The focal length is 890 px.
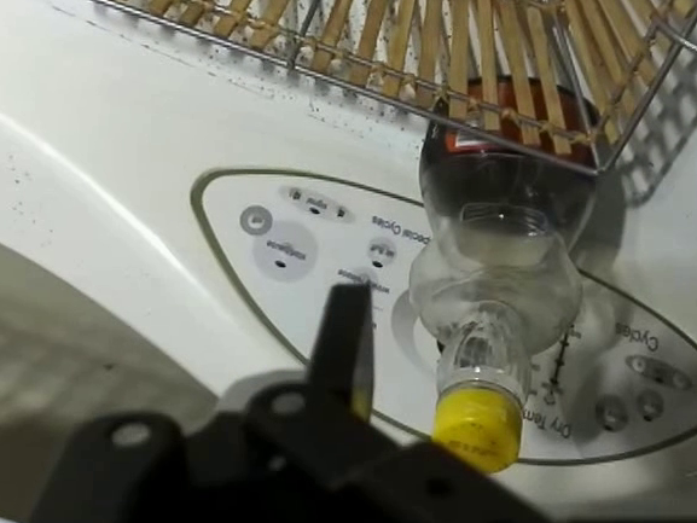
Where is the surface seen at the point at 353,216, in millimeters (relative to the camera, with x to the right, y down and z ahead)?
(3, -27, 532)

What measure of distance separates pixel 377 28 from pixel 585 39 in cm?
11.3

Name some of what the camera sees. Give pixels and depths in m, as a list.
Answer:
- yellow-capped bottle (480, 423): 0.334 m

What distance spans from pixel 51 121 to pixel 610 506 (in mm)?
398

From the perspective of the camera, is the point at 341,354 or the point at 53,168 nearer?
the point at 341,354

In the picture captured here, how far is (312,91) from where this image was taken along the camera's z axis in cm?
53.8

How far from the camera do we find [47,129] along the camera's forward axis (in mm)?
515

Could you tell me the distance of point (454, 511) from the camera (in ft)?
0.290

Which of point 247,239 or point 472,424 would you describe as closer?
point 472,424

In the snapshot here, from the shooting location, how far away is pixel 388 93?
44.4 centimetres

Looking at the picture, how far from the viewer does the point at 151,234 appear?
0.513 metres

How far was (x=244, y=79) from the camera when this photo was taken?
54.2 cm

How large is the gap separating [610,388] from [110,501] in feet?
1.550

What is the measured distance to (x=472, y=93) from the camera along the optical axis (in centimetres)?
44.8

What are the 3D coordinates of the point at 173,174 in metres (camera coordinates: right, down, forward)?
(-0.100, -0.051, 0.522)

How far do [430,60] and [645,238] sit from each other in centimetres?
19.6

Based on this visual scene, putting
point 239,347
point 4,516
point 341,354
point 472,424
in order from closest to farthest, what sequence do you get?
point 341,354
point 472,424
point 239,347
point 4,516

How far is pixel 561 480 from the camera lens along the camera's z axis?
52.3cm
